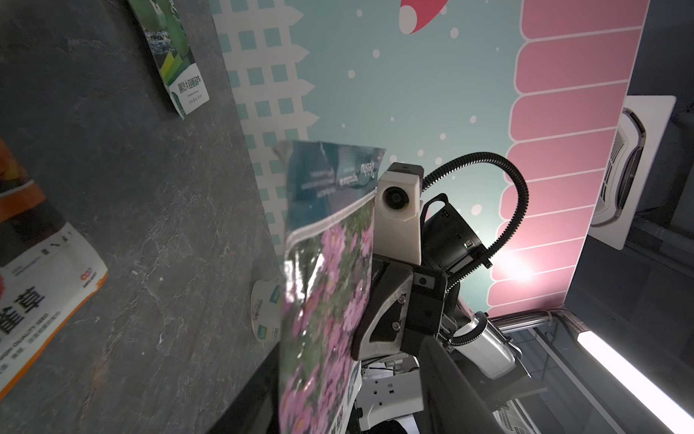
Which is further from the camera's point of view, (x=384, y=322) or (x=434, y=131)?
(x=434, y=131)

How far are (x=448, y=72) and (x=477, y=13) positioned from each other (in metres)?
0.12

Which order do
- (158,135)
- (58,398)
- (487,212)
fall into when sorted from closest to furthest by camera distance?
1. (58,398)
2. (158,135)
3. (487,212)

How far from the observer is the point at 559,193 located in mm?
693

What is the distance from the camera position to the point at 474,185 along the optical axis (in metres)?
0.66

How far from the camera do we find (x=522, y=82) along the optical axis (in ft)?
1.87

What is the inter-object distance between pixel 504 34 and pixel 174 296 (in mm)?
732

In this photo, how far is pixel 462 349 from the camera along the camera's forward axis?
368mm

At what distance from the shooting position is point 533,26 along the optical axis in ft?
1.74

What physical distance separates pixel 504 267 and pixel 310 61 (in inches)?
30.56

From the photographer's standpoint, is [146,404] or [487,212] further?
[487,212]

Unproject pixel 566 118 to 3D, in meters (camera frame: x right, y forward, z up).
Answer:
(0.555, 0.612, 0.232)

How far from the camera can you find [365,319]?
16.0 cm

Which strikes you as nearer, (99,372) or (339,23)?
(99,372)

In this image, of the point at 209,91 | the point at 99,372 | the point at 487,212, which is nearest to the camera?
the point at 99,372

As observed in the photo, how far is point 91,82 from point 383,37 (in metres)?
0.49

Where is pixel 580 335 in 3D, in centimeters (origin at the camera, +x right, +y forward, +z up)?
(74.1, 77.7, -35.3)

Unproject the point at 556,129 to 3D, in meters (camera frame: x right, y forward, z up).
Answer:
(0.536, 0.620, 0.210)

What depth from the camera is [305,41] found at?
0.51m

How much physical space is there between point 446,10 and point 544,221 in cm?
60.3

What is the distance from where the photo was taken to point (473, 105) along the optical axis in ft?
1.91

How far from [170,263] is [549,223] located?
915 mm

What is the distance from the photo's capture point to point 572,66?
0.57 m
